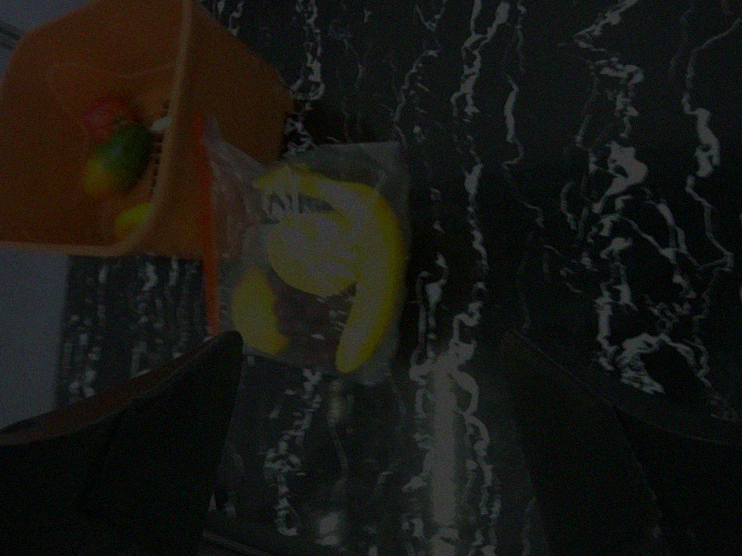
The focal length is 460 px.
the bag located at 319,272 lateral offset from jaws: left by 4.3 cm
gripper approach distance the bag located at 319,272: 16.0 cm
